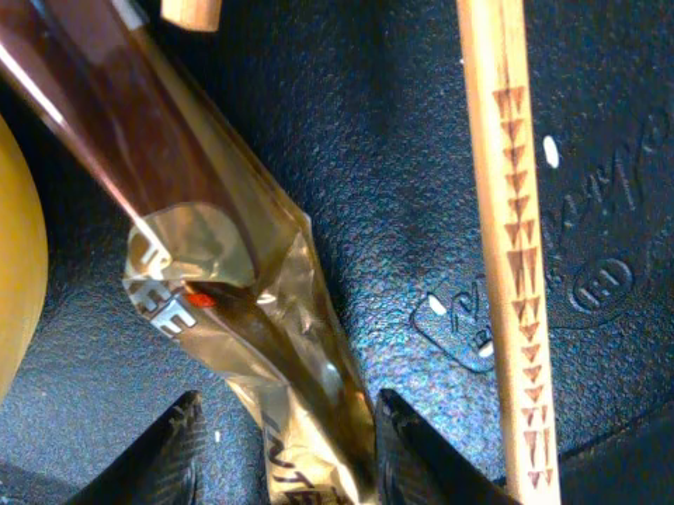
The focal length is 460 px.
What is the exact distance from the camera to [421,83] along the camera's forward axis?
92mm

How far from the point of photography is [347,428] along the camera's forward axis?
9.0cm

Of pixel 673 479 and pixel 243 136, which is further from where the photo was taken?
pixel 673 479

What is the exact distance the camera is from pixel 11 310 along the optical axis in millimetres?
65

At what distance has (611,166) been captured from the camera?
10.2 cm

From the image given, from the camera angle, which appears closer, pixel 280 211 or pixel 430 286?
pixel 280 211

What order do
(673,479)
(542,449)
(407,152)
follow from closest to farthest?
(542,449), (407,152), (673,479)

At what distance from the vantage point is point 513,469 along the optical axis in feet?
0.251

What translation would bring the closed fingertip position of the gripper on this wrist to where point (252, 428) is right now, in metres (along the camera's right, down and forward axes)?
(-0.012, 0.012, 0.021)

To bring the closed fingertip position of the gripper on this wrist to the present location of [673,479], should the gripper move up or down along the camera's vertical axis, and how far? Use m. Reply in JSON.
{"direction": "down", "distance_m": 0.022}

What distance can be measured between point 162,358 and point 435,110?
0.275 ft

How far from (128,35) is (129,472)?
2.34 inches

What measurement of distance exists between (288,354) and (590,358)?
80 millimetres

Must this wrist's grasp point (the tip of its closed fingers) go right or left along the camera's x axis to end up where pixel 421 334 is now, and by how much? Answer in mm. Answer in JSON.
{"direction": "right", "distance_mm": 30}

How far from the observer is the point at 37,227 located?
0.081 m

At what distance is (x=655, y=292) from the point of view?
113mm

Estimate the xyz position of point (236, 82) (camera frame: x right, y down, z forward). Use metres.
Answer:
(-0.020, -0.034, 0.089)

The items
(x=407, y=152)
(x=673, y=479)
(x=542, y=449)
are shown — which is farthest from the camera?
(x=673, y=479)

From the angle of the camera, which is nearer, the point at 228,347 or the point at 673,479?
the point at 228,347

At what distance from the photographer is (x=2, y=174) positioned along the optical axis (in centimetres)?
6.8

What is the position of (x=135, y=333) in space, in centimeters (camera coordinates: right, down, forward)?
(-4.8, 1.9, 10.4)

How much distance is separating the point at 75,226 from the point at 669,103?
0.127m

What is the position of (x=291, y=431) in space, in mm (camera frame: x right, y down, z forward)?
(-9, 34, 86)

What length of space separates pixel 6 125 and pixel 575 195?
0.384ft

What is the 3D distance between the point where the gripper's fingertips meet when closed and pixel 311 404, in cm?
1.3

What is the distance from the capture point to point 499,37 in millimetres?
61

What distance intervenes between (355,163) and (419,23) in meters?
0.029
